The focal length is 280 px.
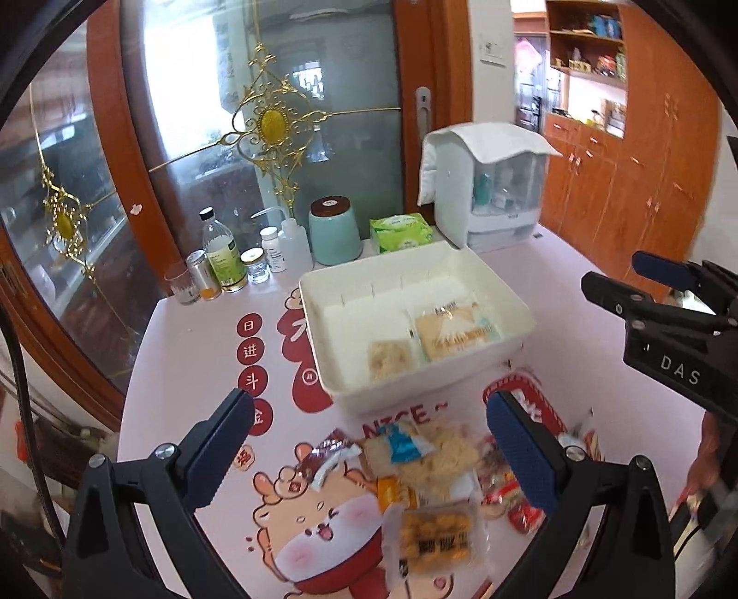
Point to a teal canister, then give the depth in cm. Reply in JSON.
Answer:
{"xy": [334, 230], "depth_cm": 56.3}

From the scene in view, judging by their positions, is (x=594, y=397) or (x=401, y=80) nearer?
(x=594, y=397)

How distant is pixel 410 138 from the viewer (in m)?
0.573

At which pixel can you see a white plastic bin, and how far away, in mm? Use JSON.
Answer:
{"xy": [323, 295], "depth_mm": 503}

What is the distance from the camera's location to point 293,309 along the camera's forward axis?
1.761ft

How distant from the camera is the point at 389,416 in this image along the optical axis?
368mm

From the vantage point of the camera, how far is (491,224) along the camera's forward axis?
0.549 meters

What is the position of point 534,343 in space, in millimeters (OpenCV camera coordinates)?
(290, 53, 428)

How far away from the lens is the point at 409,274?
533 millimetres

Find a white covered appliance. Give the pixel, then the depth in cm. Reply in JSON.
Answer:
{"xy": [489, 193], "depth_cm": 52.6}

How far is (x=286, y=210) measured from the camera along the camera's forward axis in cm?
61.4

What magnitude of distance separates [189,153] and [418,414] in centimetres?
65.5

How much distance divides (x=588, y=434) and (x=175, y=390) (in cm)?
64.4

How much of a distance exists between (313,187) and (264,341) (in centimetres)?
36.8

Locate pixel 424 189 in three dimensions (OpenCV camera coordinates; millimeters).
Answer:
(134, -288, 614)

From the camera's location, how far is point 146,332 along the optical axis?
0.523m

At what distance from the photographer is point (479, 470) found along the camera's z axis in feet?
0.932

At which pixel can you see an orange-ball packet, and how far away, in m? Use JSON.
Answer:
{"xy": [436, 537], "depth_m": 0.216}

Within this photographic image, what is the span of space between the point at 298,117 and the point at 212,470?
0.621 meters

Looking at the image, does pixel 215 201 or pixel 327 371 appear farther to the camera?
pixel 215 201

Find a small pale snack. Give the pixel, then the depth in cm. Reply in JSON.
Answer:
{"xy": [389, 359], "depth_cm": 40.3}

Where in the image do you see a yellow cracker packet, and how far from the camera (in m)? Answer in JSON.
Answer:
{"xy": [454, 331], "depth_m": 0.419}

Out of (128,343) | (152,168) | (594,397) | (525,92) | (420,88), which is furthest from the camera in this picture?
(525,92)
